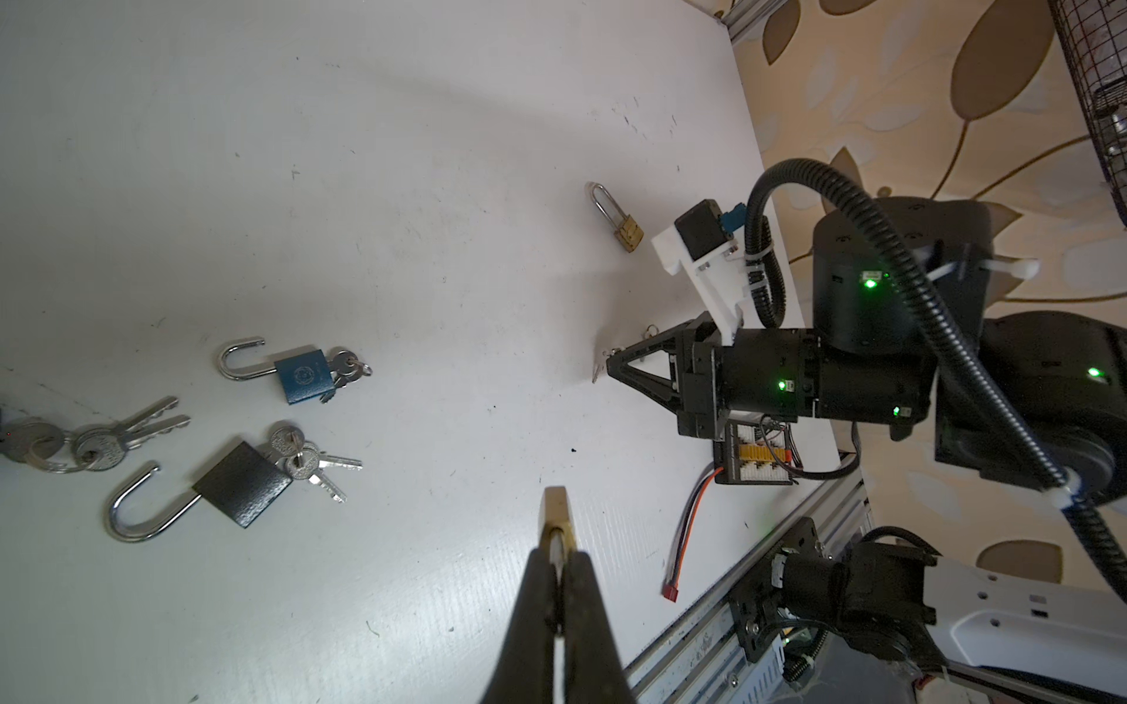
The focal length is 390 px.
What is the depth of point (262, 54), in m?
0.25
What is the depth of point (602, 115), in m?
0.43
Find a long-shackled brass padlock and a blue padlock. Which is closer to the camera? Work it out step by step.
Long-shackled brass padlock: at (628, 233), depth ≈ 40.7 cm
Blue padlock: at (311, 379), depth ≈ 22.6 cm
Compare the depths: 22.6 < 40.7
Answer: blue padlock
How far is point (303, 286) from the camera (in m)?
0.24
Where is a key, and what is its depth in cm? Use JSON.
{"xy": [100, 448], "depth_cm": 18.2}
